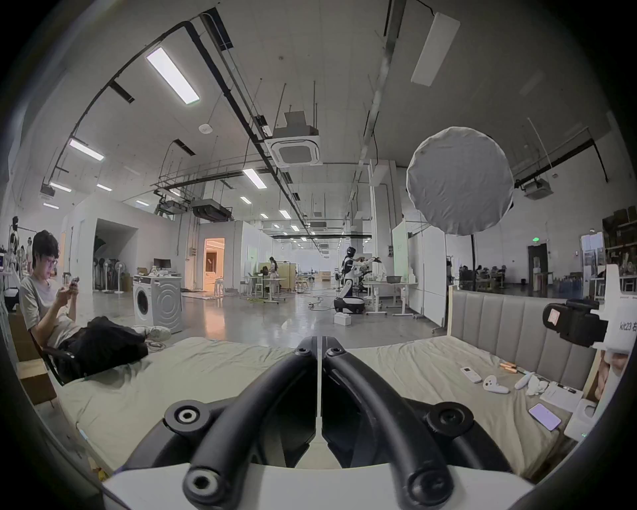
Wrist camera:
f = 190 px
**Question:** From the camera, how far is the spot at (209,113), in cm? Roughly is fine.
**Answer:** 372

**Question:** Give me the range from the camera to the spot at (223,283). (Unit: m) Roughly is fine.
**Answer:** 6.88

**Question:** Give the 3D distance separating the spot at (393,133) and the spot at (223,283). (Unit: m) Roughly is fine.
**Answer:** 8.08

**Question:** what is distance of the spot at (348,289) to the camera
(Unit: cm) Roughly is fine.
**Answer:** 433

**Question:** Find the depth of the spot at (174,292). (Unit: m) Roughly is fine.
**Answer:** 2.17

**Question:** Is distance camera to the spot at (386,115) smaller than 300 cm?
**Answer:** no

